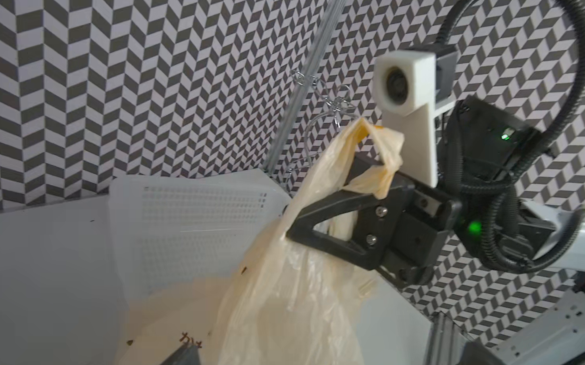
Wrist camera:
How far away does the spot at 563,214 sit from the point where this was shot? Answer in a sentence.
It's 267 millimetres away.
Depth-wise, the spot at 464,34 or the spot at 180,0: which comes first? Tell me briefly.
The spot at 180,0, it seems.
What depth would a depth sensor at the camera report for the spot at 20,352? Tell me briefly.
Roughly 334 millimetres.
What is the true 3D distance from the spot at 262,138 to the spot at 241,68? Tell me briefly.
Around 251 millimetres, point to point.
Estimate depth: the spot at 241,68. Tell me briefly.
678 millimetres or so.
